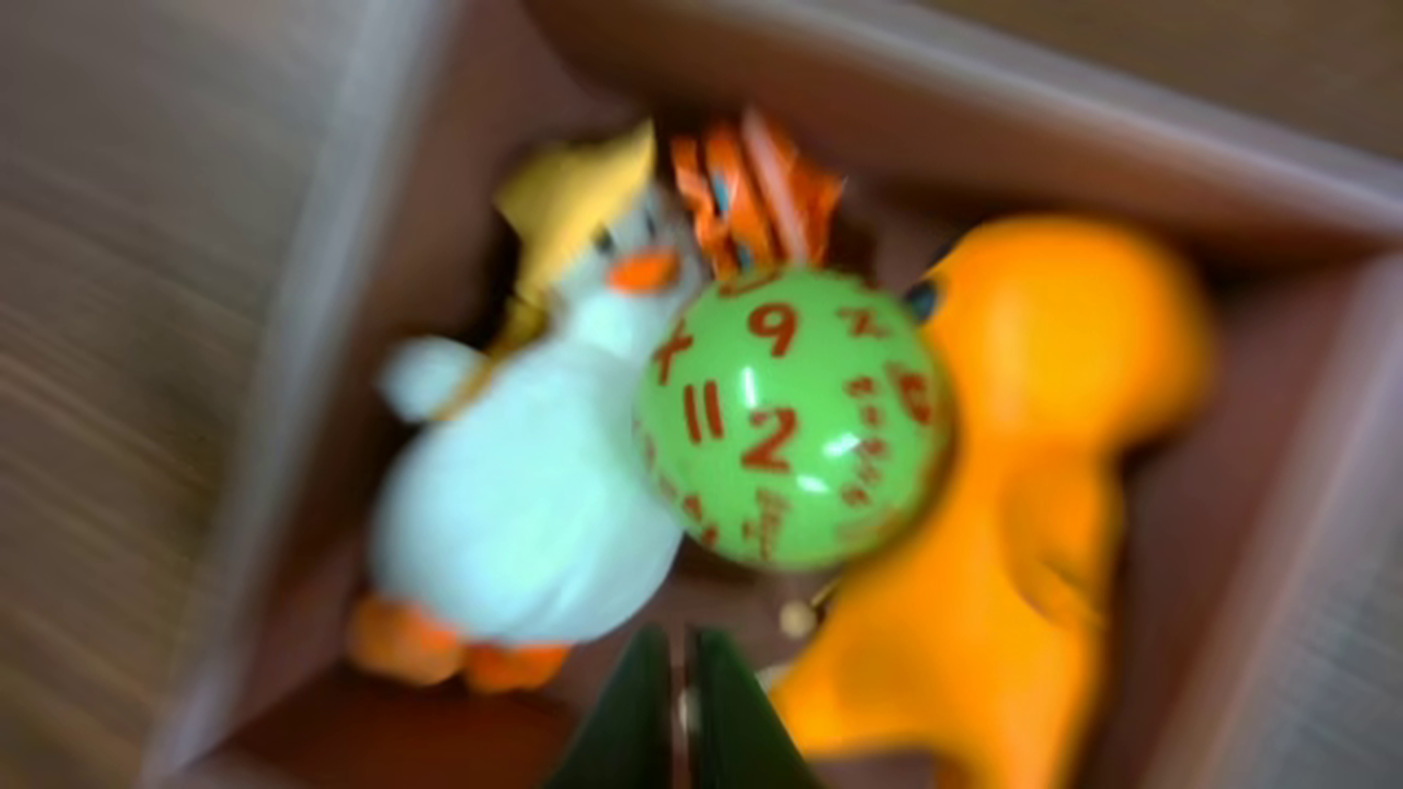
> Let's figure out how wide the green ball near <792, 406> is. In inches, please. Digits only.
2.3
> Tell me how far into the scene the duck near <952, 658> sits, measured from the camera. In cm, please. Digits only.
14.4
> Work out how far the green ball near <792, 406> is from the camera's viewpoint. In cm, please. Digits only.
12.6
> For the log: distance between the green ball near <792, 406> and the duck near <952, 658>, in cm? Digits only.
6.5
